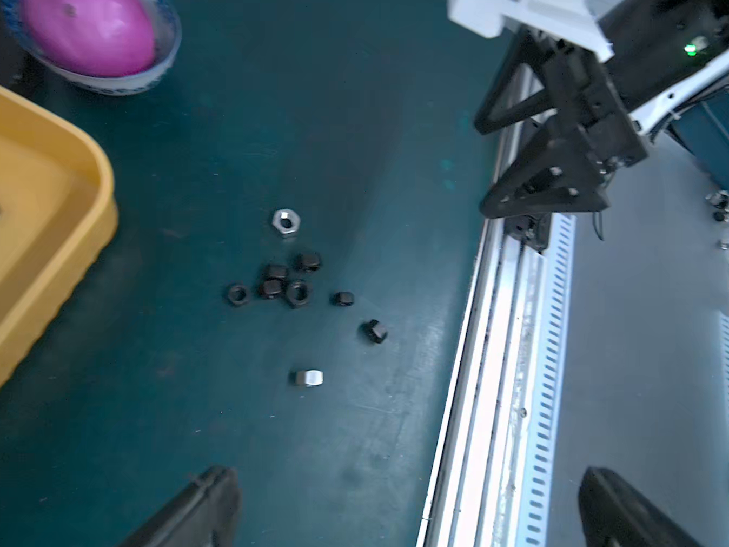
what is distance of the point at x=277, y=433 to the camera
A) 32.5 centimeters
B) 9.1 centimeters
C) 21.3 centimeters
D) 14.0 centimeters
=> A
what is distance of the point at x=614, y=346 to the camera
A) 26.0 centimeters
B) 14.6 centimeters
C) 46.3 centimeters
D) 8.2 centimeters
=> C
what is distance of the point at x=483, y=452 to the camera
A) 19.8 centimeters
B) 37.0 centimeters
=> B
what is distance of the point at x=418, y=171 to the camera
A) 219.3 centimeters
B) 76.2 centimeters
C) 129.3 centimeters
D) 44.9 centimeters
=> D
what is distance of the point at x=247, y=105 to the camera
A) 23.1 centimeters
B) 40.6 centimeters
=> B
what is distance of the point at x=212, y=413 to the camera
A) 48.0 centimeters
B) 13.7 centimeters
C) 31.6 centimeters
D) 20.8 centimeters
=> C
